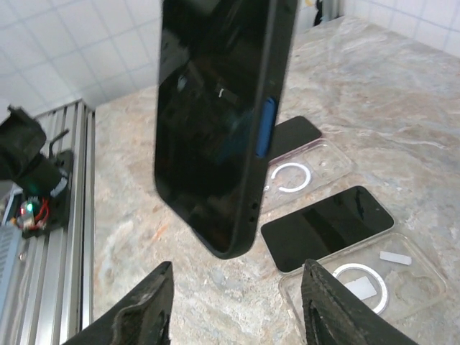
is the case at x=304, y=170 right of my fingertips?
yep

robot gripper, reach the blue side button: which vertical image direction?
up

Camera-relative depth: does the blue side button move closer or farther to get to the black phone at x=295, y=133?
farther

If the robot picked up the blue side button, which way would it have to carry it in the image to reach the case at x=304, y=170, down or up?
down

Which lateral direction increases the gripper's distance from the black phone?
left

Quick one: is the case at x=304, y=170 farther from the lens than the blue side button, or closer?
farther

